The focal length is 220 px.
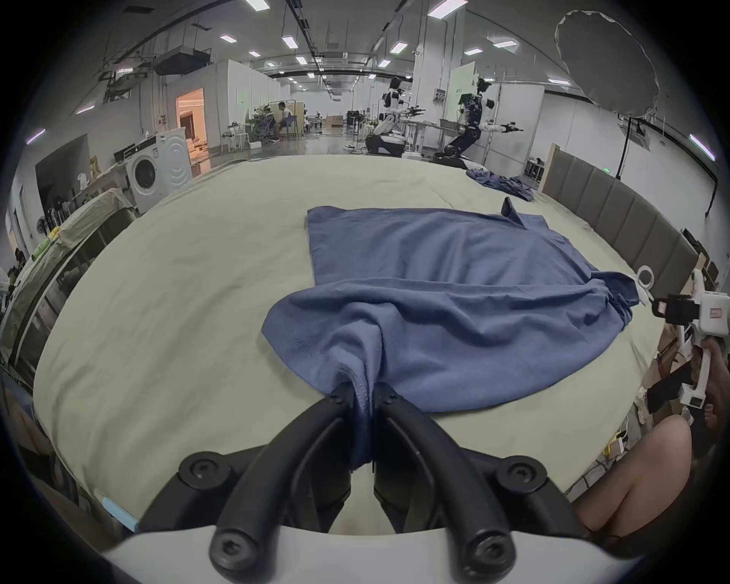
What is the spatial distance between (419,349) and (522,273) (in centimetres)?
21.8

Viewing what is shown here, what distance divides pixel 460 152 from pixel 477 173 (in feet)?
6.82

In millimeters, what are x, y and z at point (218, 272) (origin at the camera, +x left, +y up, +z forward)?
(174, 24, 218)

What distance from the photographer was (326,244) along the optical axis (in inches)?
10.59

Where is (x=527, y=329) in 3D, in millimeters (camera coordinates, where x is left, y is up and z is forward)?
(-165, -36, 178)

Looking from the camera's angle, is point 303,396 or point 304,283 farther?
point 304,283

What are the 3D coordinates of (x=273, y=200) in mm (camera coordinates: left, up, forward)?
(182, 185, 382)

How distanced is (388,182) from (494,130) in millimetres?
2557

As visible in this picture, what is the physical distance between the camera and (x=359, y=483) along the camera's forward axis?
9.7cm

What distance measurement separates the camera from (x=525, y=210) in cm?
55.5

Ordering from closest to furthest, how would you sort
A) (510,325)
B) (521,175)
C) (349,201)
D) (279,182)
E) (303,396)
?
(303,396) → (510,325) → (349,201) → (279,182) → (521,175)

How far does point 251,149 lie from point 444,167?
223.83 inches

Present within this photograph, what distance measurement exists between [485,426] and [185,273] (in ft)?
1.16

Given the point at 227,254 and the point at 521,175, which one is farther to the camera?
the point at 521,175

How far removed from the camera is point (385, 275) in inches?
9.07

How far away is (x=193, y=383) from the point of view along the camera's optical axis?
0.12 metres

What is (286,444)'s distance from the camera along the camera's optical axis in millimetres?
62

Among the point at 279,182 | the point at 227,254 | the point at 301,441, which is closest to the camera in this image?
the point at 301,441

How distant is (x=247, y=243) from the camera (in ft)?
0.87

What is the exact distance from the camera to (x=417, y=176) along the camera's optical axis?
24.02 inches

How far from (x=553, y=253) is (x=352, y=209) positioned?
1.363 ft

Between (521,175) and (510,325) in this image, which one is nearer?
(510,325)

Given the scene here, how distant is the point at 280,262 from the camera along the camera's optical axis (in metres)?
0.24
